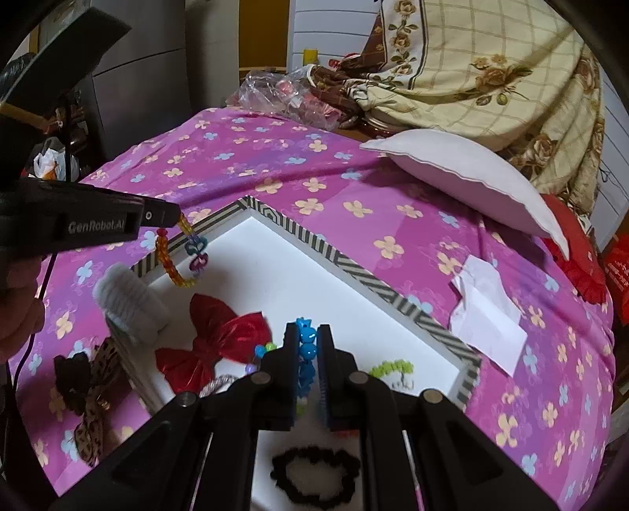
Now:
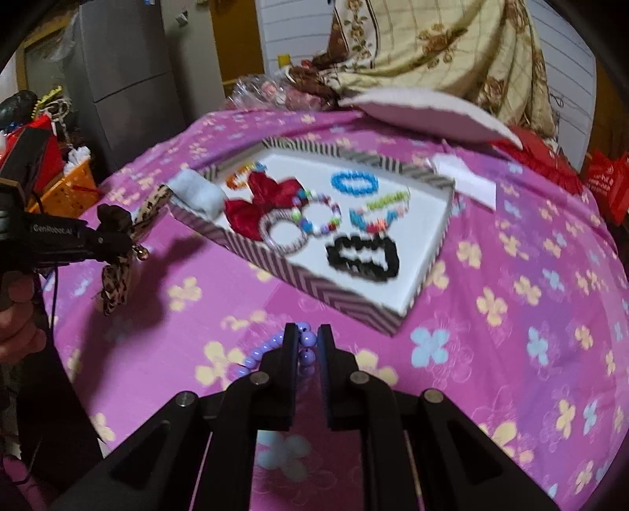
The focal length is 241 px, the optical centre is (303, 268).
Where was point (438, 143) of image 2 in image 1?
[473, 223]
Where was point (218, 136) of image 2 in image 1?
[204, 151]
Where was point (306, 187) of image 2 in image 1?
[276, 316]
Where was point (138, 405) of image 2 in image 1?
out of view
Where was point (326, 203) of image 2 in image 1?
hidden
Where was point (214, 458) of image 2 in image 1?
on the gripper
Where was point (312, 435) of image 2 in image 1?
out of view
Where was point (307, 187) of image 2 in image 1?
[278, 315]
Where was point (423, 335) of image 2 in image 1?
out of view
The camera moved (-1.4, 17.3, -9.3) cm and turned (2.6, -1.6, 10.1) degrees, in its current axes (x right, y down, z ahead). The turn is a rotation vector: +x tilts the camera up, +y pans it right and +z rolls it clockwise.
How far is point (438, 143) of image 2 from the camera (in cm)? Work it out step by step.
In image 1: (473, 223)
Lens distortion: too large to triangulate
Depth ≈ 45.0 cm
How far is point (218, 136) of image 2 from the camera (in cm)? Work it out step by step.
In image 1: (204, 151)
Lens distortion: too large to triangulate
Depth ≈ 58.1 cm
